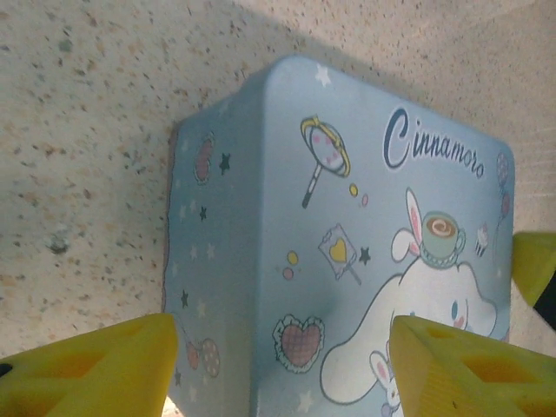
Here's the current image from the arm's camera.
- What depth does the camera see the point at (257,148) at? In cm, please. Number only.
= 8.9
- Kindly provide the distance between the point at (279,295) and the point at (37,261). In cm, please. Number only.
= 8.9
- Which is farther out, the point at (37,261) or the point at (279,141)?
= point at (37,261)
